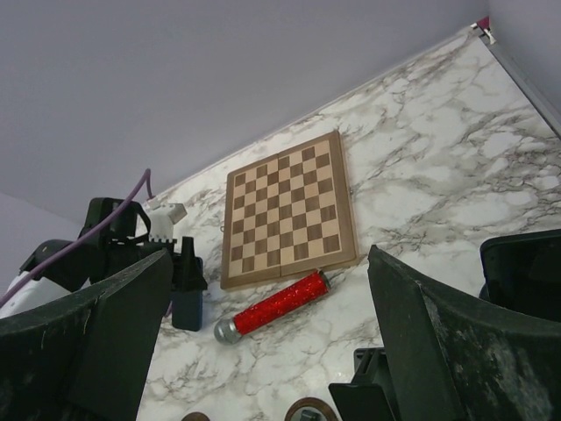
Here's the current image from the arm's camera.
Input: how far till the fingertips are even with the red glitter tube located at (312, 287)
Output: 0.195 m
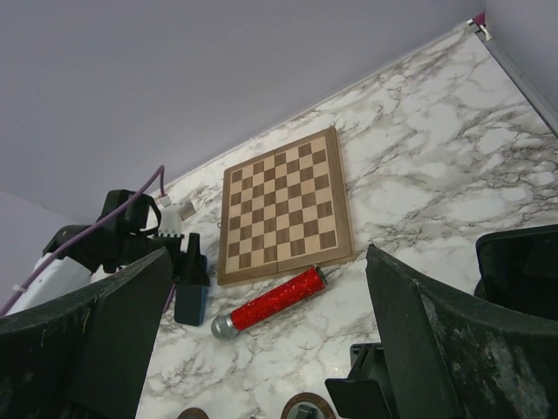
Input: how far till the fingertips are even with the red glitter tube located at (309, 283)
Output: 0.198 m
